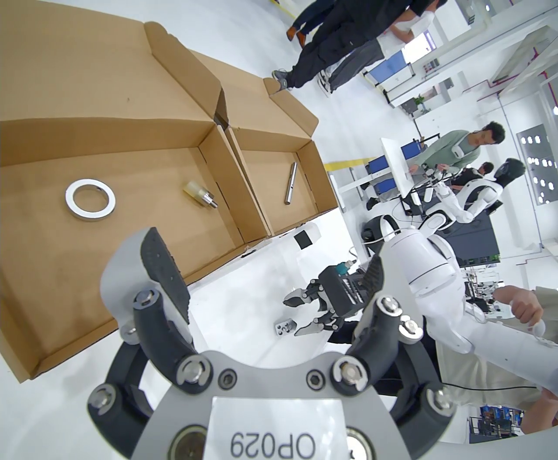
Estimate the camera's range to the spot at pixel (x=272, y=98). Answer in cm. 60.4
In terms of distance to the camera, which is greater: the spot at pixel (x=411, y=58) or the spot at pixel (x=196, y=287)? spot at pixel (x=411, y=58)
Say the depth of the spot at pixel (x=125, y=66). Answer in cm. 29.6
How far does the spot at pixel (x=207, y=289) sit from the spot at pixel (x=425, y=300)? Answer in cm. 38.0
